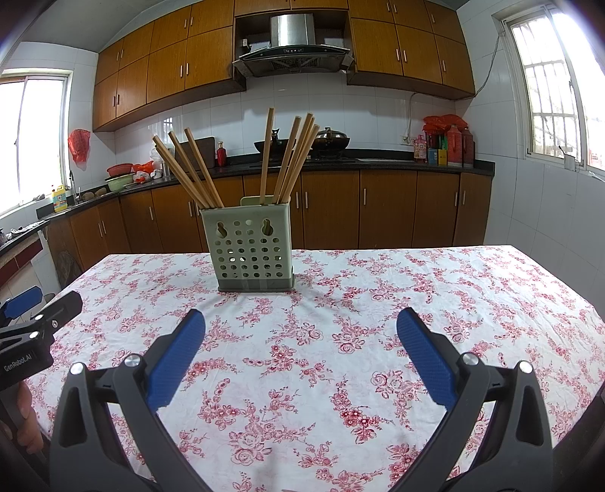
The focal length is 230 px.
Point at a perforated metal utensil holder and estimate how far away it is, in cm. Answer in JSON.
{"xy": [248, 240], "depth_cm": 33.3}
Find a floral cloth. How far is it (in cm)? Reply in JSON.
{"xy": [301, 390], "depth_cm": 19.8}
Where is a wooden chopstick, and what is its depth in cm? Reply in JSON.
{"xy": [295, 125], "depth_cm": 23.6}
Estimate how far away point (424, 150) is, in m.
1.707
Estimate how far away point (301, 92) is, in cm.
166.2
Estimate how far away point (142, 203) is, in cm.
146.9
